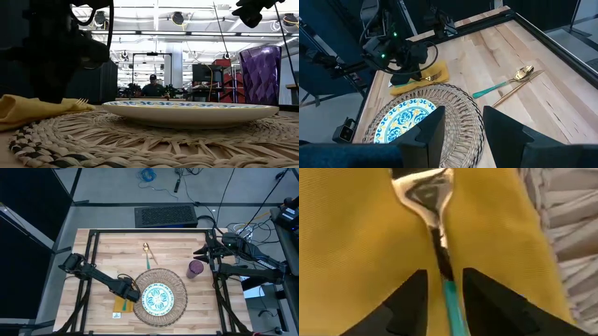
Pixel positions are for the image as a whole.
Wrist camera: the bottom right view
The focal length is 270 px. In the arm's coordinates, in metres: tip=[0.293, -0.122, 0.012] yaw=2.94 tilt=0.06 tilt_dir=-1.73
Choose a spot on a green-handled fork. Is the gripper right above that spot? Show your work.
Green-handled fork: at (423, 182)
Where the gripper would land: (445, 275)
Offset right in the image ≈ -0.009 m
Offset up in the image ≈ 0.039 m
Image right, in the arm's axes = (cos(yaw), sin(yaw)) = (cos(2.94), sin(2.94)) = (-0.980, 0.200)
Image up, in the arm's axes = (-sin(yaw), cos(yaw)) = (-0.200, -0.980)
Move = offset right × image right + offset up × image up = -0.009 × (-0.980, 0.200) + 0.039 × (-0.200, -0.980) = (0.001, -0.040) m
New position = tip + move = (0.293, -0.122) + (0.001, -0.040) = (0.294, -0.162) m
Length of the move = √(0.001² + (-0.040)²) = 0.040 m
Lined up (within 0.02 m)? 0.040 ≥ 0.02, so no
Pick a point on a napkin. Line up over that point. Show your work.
Napkin: at (313, 207)
Where the gripper would land: (445, 275)
Offset right in the image ≈ -0.055 m
Offset up in the image ≈ 0.030 m
Image right, in the arm's axes = (cos(yaw), sin(yaw)) = (cos(2.94), sin(2.94)) = (-0.980, 0.200)
Image up, in the arm's axes = (-sin(yaw), cos(yaw)) = (-0.200, -0.980)
Move = offset right × image right + offset up × image up = -0.055 × (-0.980, 0.200) + 0.030 × (-0.200, -0.980) = (0.048, -0.040) m
New position = tip + move = (0.293, -0.122) + (0.048, -0.040) = (0.341, -0.162) m
Length of the move = √(0.048² + (-0.040)²) = 0.062 m
Lined up already (within 0.02 m)? 0.062 ≥ 0.02, so no
